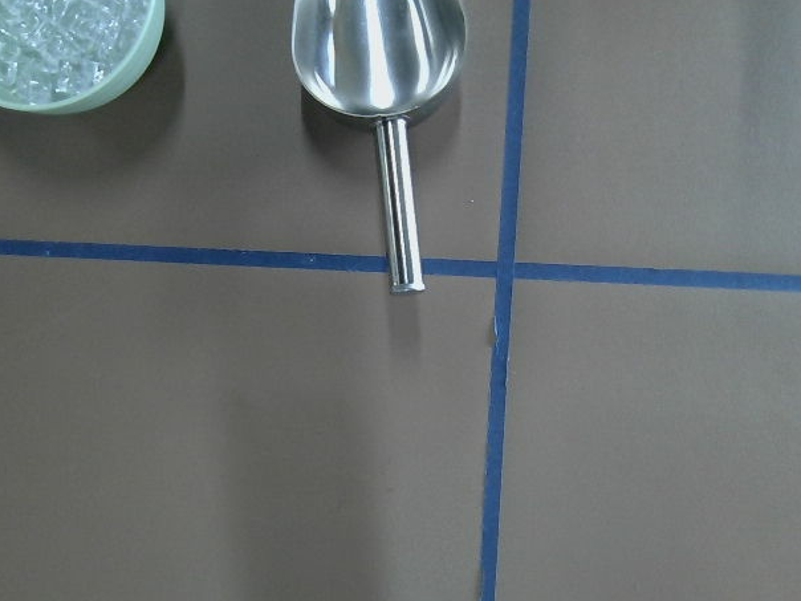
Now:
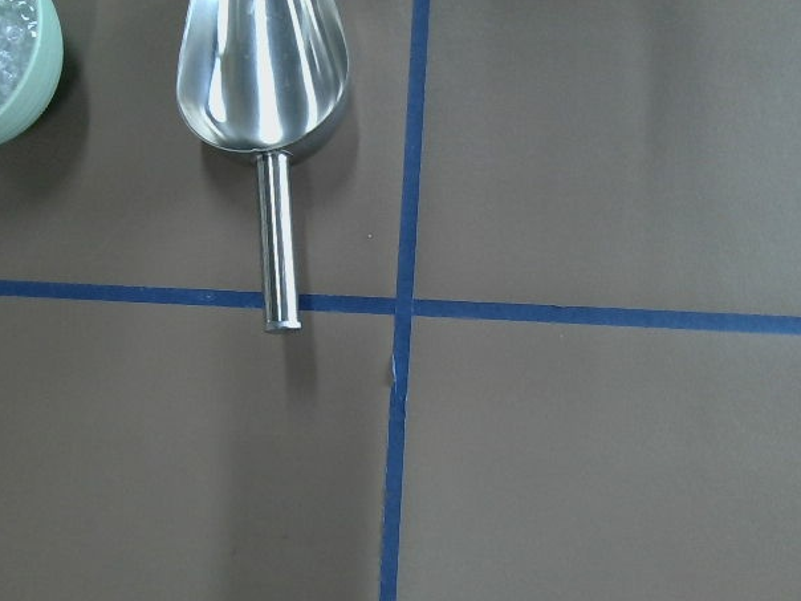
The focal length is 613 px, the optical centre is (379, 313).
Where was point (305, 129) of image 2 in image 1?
[418, 94]
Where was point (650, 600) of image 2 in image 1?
[735, 541]
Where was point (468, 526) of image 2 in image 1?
[567, 477]
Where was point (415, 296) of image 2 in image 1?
[516, 259]
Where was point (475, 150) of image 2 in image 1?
[576, 117]
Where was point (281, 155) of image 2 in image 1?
[400, 121]
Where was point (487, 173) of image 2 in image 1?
[588, 139]
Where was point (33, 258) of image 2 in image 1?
[131, 221]
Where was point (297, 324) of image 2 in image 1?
[422, 286]
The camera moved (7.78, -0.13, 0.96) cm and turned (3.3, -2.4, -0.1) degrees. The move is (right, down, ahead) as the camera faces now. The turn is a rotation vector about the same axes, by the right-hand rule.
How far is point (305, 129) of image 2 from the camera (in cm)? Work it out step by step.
In image 1: (418, 94)
Lens distortion: small
Without the rotation = (418, 94) rotated by (-3.3, 2.4, 0.1) degrees = (443, 132)
Shift in x = 443 - 305 = 138 px
Pixels from centre = 443 - 379 = 64 px
Depth = (focal length * move right - pixels from centre * move ahead) / shift = (613 * 7.78 - 64 * 0.96) / 138 = (4769.14 - 61.44) / 138 = 4707.7 / 138 = 34.1 cm
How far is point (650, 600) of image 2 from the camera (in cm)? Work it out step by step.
In image 1: (735, 541)
Lens distortion: small
Without the rotation = (735, 541) rotated by (-3.3, 2.4, 0.1) degrees = (779, 589)
Shift in x = 779 - 650 = 129 px
Pixels from centre = 779 - 379 = 400 px
Depth = (focal length * move right - pixels from centre * move ahead) / shift = (613 * 7.78 - 400 * 0.96) / 129 = (4769.14 - 384) / 129 = 4385.14 / 129 = 34.0 cm
